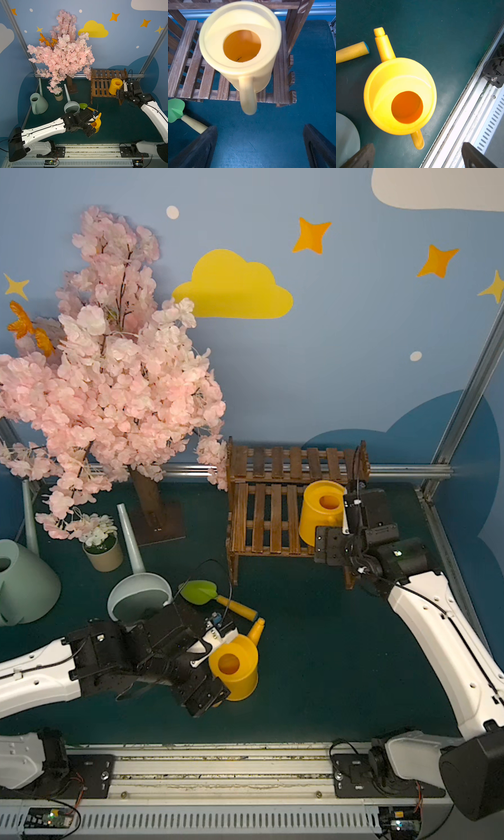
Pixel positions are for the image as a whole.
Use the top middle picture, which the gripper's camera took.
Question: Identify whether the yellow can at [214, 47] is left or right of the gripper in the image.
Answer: Left.

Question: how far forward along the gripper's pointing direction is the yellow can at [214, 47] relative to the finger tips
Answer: About 4.0 cm.

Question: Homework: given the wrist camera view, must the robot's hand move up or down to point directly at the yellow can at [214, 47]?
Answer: Up.

